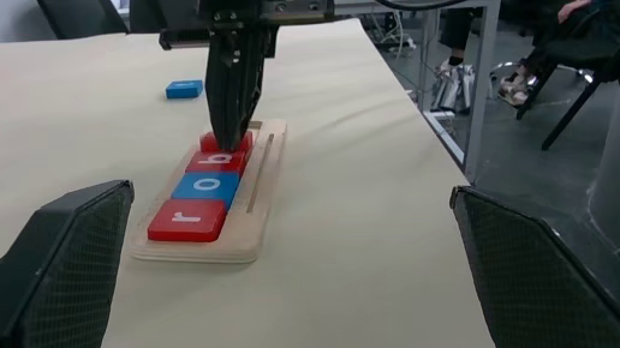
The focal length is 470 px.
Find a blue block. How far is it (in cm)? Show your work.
Location: (196, 185)
Endpoints: (180, 181), (236, 191)
Size in pixels = √((236 - 180)² + (191 - 181)²) = 57 px
Actual size ≈ 2.9 cm
Distance from the camera = focal length × actual size / size in pixels = 470 × 2.9 / 57 = 23.9 cm
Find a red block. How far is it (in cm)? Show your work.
Location: (183, 221)
Endpoints: (151, 220), (224, 220)
Size in pixels = 224 - 151 = 73 px
Actual size ≈ 3.2 cm
Distance from the camera = focal length × actual size / size in pixels = 470 × 3.2 / 73 = 20.6 cm
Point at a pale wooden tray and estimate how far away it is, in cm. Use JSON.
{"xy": [239, 243], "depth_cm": 19.8}
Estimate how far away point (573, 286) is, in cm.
6.4
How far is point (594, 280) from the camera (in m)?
0.061
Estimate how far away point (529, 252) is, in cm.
7.3
